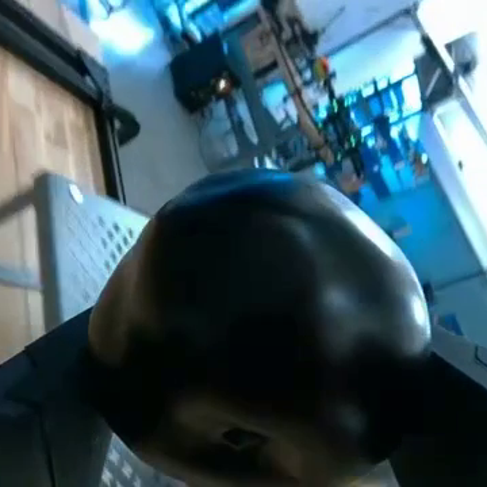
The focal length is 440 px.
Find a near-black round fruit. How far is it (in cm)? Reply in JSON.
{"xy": [261, 318], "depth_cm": 7.0}
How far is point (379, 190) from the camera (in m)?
4.081
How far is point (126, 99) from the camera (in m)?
2.692
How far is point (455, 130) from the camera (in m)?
3.947
